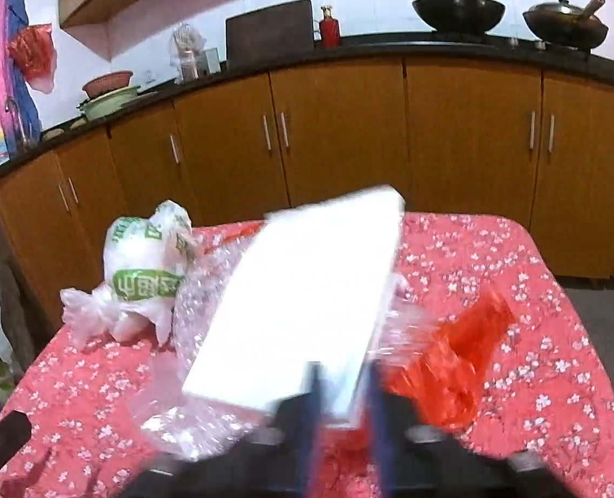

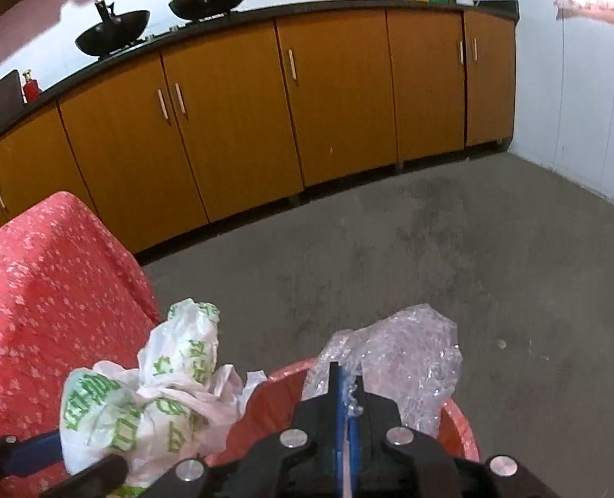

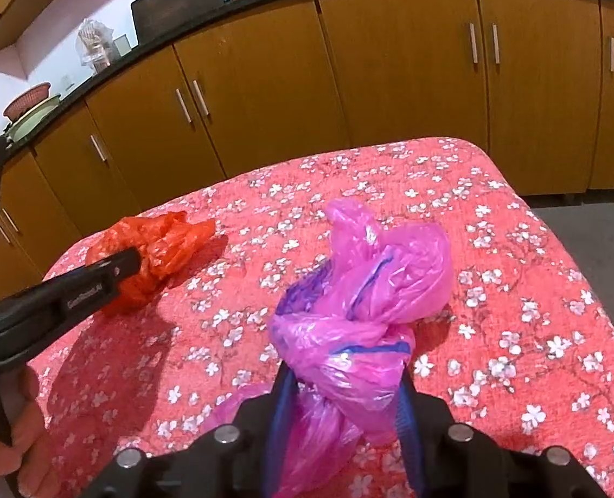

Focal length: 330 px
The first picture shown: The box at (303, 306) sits 15.1 cm from the camera.
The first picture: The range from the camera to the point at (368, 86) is 81.5 cm.
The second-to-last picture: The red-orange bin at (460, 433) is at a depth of 25.5 cm.
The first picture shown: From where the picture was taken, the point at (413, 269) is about 30.5 cm away.
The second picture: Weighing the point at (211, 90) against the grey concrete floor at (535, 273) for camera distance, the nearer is the grey concrete floor at (535, 273).
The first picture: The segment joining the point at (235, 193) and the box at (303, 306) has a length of 101.6 cm.
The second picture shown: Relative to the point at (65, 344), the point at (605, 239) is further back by 51.6 cm.
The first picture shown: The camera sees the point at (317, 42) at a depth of 126.2 cm.
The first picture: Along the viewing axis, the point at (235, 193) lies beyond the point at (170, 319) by 86.8 cm.
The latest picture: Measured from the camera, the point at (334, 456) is 9.8 cm away.
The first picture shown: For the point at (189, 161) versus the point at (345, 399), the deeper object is the point at (189, 161).
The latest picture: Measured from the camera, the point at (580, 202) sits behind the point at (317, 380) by 75.1 cm.
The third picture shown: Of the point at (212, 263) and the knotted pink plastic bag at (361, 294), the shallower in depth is the knotted pink plastic bag at (361, 294).
